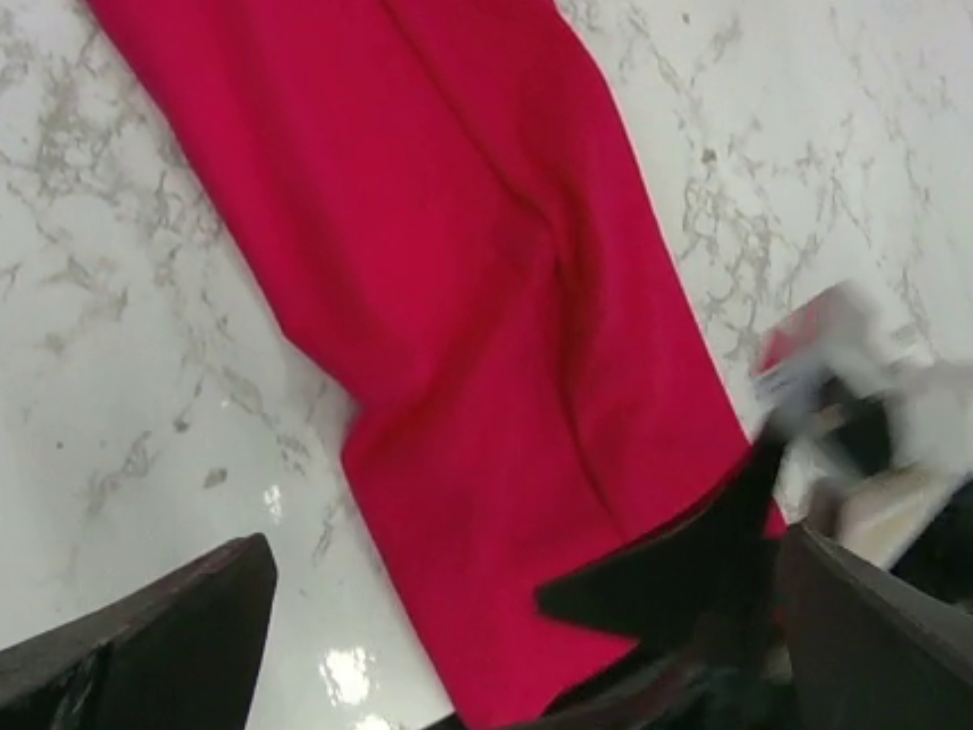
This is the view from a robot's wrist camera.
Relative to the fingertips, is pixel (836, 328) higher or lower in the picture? Higher.
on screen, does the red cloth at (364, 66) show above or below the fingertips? Above.
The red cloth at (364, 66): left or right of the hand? Left.
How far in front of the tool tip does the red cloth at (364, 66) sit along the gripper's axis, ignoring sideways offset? 302 mm.
